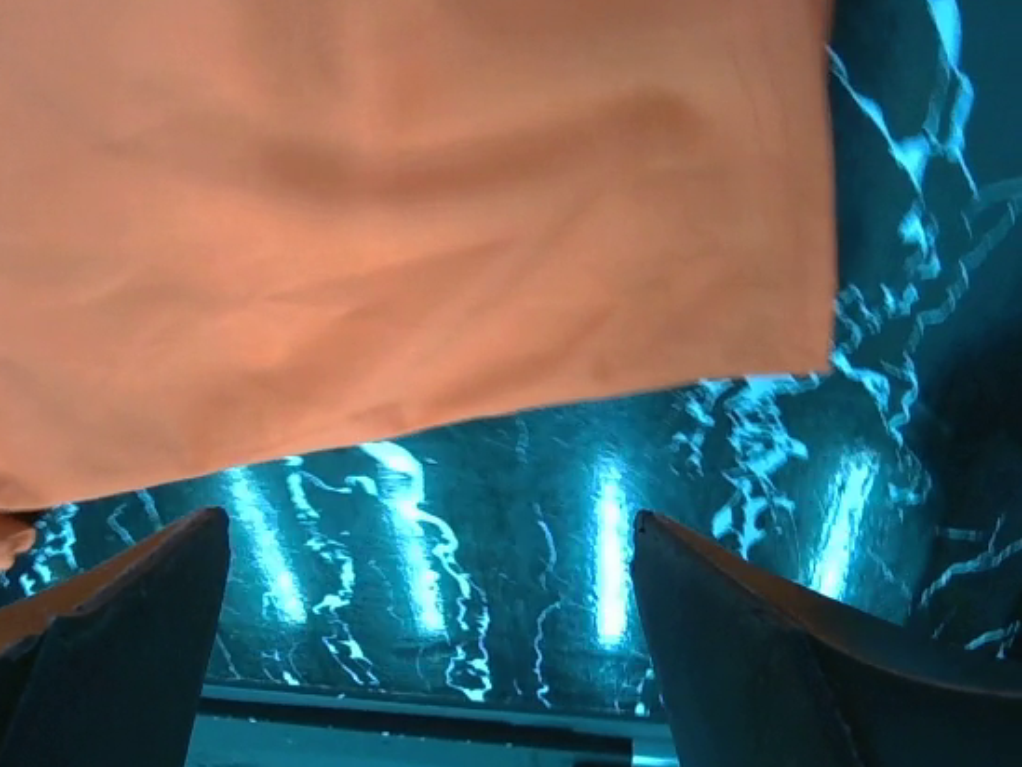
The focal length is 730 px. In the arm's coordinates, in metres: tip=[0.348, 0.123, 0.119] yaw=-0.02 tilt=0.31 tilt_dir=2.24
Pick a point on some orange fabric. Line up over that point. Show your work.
Orange fabric: pixel (168, 229)
Where the gripper would land: (491, 305)
Gap right in the picture: about -0.107 m
Gap up in the picture: about 0.017 m
Picture right, in the arm's axes = (cos(yaw), sin(yaw)) = (cos(-0.02), sin(-0.02)) = (1.000, -0.020)
Picture up, in the arm's axes = (-sin(yaw), cos(yaw)) = (0.020, 1.000)
Move = gap right * picture right + gap up * picture up = -0.107 * (1.000, -0.020) + 0.017 * (0.020, 1.000) = (-0.107, 0.019) m
Target = tip + move = (0.348, 0.123) + (-0.107, 0.019) = (0.241, 0.142) m
Length of the move = sqrt((-0.107)^2 + 0.019^2) = 0.109 m
Lined up to begin with (within 0.02 m)? 0.109 >= 0.02, so no
